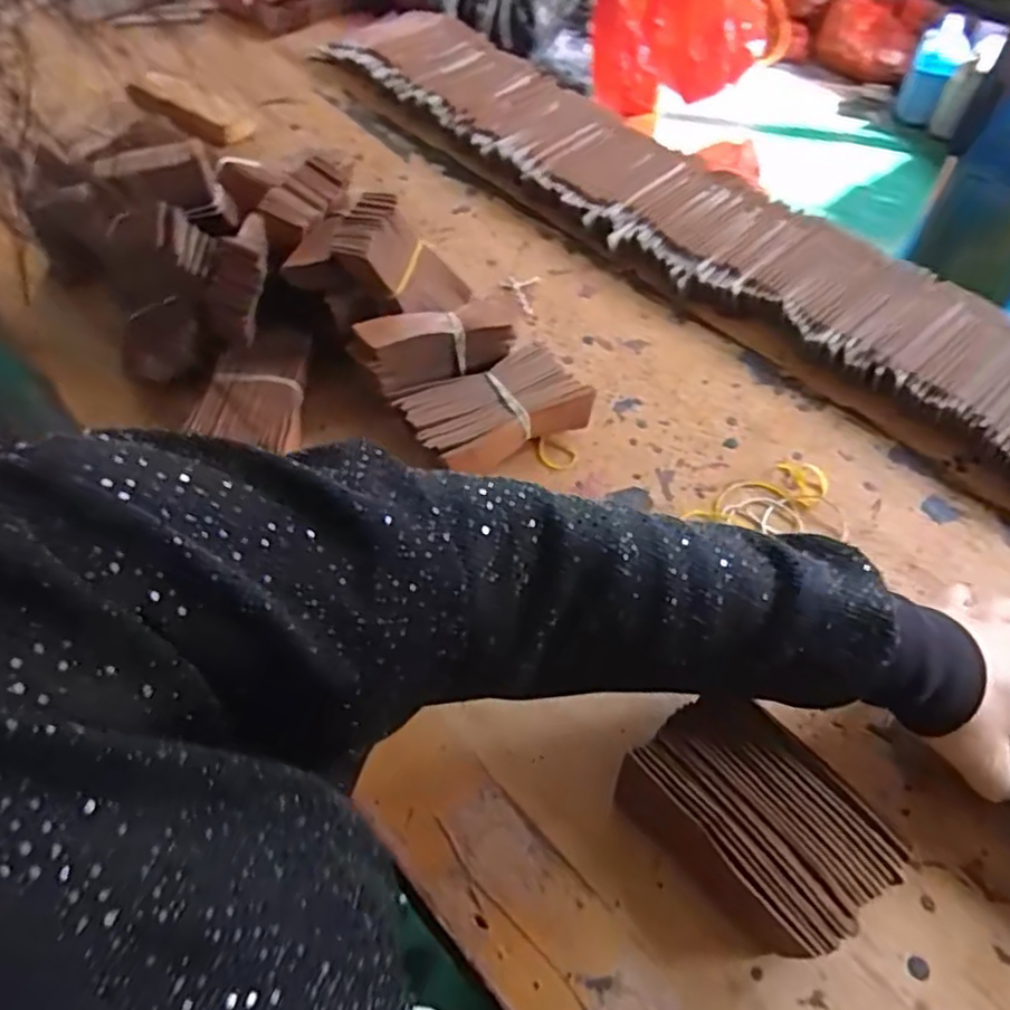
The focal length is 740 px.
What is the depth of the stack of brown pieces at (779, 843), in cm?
39.5
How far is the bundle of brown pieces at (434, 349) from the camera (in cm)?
55.8
